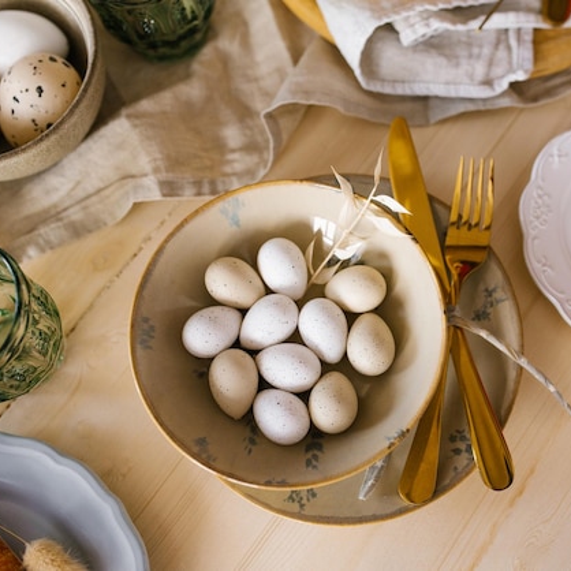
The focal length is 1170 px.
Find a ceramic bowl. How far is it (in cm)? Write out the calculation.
Position in the image: (187, 373)
Edges: (138, 291), (430, 392)
Size in the image = sqrt((430 - 138)**2 + (392 - 291)**2) = 309 px
True size ~ 17.2 cm
Distance = focal length * true size / size in the image = 1170 * 17.2 / 309 = 65.1 cm
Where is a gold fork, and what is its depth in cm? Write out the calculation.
Position in the image: (461, 267)
Edges: (461, 157), (488, 485)
Size in the image = sqrt((488 - 461)**2 + (485 - 157)**2) = 329 px
True size ~ 19.6 cm
Distance = focal length * true size / size in the image = 1170 * 19.6 / 329 = 69.7 cm
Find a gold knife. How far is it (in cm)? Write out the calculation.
Position in the image: (432, 246)
Edges: (402, 118), (429, 497)
Size in the image = sqrt((429 - 402)**2 + (497 - 118)**2) = 380 px
True size ~ 22.7 cm
Distance = focal length * true size / size in the image = 1170 * 22.7 / 380 = 69.9 cm
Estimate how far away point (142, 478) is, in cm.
69.9
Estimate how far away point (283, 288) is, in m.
0.669
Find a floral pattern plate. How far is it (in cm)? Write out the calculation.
Position in the image: (455, 430)
Edges: (332, 523), (512, 291)
Size in the image = sqrt((512 - 332)**2 + (523 - 291)**2) = 294 px
True size ~ 17.0 cm
Distance = focal length * true size / size in the image = 1170 * 17.0 / 294 = 67.7 cm
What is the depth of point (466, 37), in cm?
77.1
